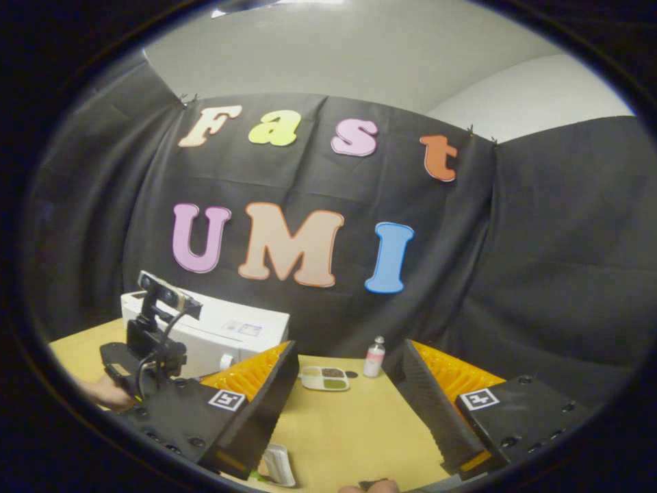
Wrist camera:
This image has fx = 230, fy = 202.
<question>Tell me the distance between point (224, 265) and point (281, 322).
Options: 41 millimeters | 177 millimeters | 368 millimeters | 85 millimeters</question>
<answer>368 millimeters</answer>
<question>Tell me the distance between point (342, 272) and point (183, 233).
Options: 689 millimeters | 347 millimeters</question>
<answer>689 millimeters</answer>
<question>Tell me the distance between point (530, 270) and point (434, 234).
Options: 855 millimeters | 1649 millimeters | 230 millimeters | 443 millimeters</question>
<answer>443 millimeters</answer>
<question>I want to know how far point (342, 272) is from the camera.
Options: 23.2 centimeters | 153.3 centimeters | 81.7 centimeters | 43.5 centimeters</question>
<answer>81.7 centimeters</answer>
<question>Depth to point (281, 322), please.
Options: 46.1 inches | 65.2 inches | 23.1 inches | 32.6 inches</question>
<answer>23.1 inches</answer>
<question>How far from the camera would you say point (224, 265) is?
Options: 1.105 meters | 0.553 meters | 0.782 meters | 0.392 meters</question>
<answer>0.782 meters</answer>
